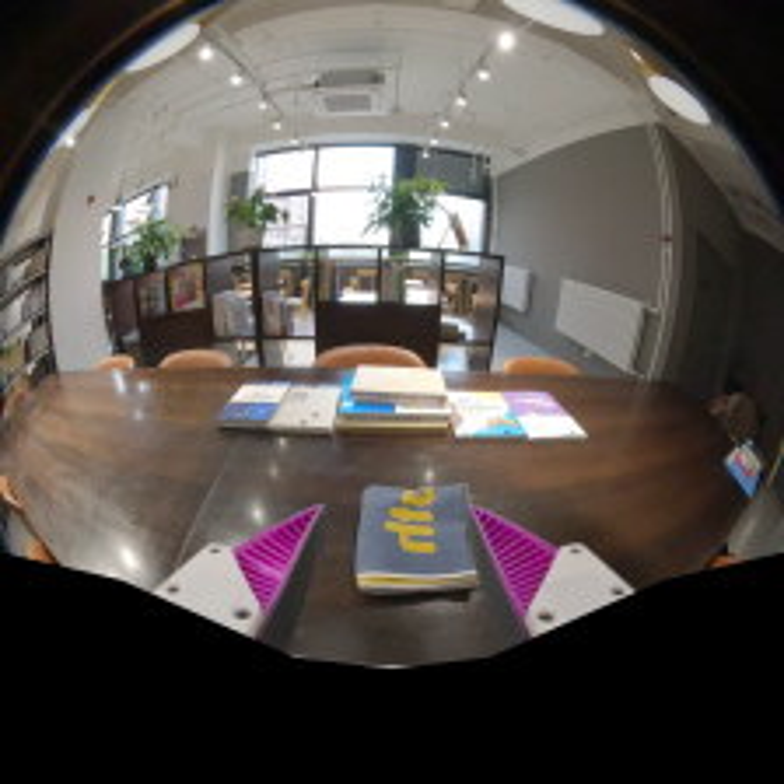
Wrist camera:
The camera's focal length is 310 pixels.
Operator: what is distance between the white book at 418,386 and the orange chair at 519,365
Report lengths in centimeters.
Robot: 60.0 centimetres
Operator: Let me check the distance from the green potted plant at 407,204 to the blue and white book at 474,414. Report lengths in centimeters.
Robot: 138.7 centimetres
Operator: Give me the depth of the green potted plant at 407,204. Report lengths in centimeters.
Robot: 154.9 centimetres
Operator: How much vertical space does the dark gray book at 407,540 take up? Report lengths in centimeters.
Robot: 5.1 centimetres
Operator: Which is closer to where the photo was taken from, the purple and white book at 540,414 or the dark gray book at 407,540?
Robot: The dark gray book
